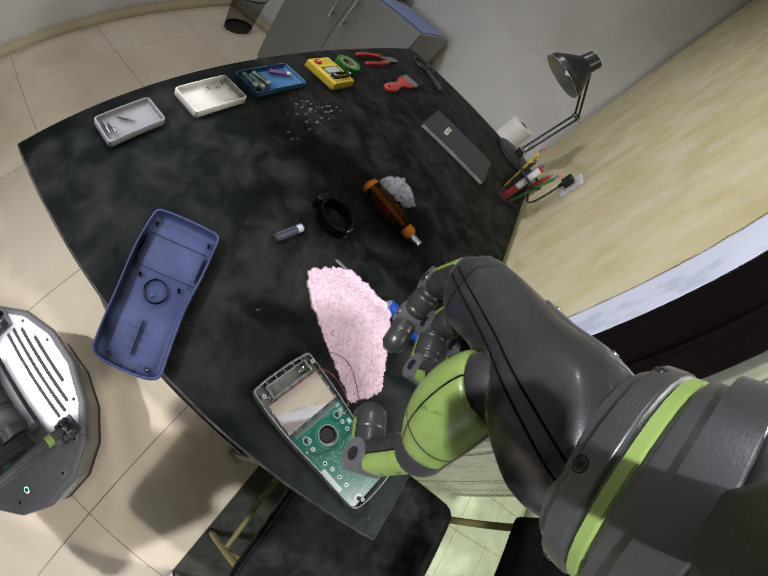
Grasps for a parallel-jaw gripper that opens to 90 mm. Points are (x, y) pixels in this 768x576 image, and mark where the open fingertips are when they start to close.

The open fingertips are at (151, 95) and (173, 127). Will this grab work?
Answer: No

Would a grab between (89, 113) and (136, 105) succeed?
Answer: No

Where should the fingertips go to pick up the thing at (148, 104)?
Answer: [[95, 138], [141, 121]]

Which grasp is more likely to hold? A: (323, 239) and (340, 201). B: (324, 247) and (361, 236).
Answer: A

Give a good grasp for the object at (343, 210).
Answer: [[303, 216], [360, 226]]

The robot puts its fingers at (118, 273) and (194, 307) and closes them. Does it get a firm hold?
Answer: Yes

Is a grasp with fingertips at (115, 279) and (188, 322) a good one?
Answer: Yes

